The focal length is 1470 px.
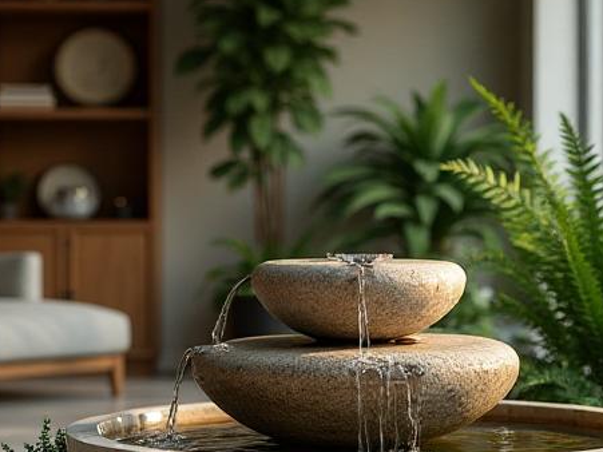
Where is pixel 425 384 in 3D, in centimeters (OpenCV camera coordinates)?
(24, 31, 287)

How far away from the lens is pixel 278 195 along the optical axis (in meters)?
8.29

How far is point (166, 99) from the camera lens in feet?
27.2

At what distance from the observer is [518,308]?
4404 millimetres

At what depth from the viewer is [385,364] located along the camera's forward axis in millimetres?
2851

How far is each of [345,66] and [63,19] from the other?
1603mm

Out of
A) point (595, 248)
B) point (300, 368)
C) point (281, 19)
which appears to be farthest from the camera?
point (281, 19)

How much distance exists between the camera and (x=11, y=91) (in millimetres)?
7992

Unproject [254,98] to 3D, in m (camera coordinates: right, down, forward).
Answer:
(-0.24, -0.64, 7.50)

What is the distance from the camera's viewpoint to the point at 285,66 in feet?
24.6

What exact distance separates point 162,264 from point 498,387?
5.42 metres

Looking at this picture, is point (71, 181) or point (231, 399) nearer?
point (231, 399)

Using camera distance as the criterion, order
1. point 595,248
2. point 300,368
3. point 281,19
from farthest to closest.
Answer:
point 281,19 → point 595,248 → point 300,368

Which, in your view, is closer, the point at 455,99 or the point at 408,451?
the point at 408,451

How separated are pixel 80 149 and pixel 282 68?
153 cm

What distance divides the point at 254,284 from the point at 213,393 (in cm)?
26

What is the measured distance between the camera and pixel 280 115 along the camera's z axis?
8.25 m

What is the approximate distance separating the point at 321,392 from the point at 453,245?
4.91 m

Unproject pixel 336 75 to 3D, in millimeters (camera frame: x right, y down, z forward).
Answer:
(196, -843, 8300)

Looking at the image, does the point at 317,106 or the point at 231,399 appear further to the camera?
the point at 317,106

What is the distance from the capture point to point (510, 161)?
25.8ft

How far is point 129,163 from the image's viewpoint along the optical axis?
331 inches

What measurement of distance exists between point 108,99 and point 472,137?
2.05 metres
